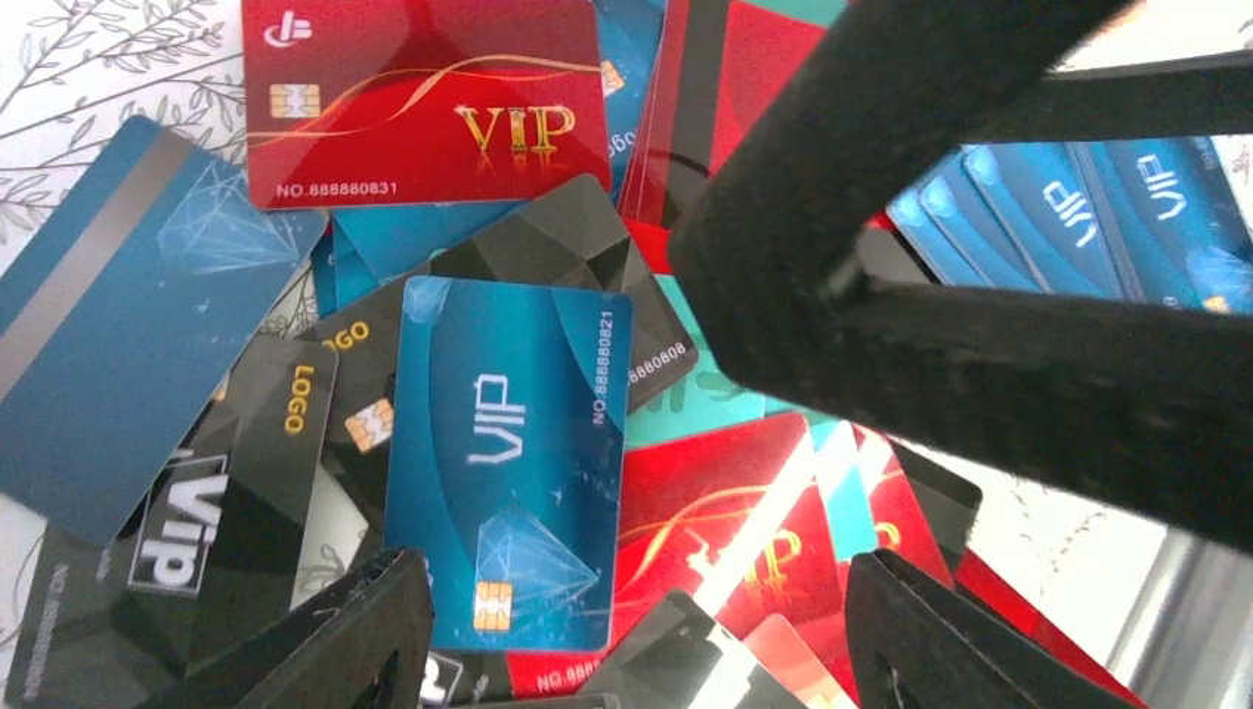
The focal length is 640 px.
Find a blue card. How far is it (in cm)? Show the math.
Position in the image: (514, 350)
Edges: (490, 649), (521, 285)
Apparent size = √((521 − 490)² + (649 − 285)²) = 365 px
Physical size ≈ 8.5 cm
Depth = focal length × physical size ÷ apparent size = 640 × 8.5 ÷ 365 = 14.9 cm
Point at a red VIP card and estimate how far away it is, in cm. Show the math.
Position in the image: (429, 99)
Edges: (247, 105), (602, 92)
Apparent size = √((602 − 247)² + (105 − 92)²) = 355 px
Physical size ≈ 8.5 cm
Depth = focal length × physical size ÷ apparent size = 640 × 8.5 ÷ 355 = 15.3 cm
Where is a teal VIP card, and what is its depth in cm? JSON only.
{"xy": [707, 402], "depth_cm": 16.1}
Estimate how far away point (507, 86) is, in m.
0.161
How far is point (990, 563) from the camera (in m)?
0.177
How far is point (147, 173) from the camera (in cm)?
14.8
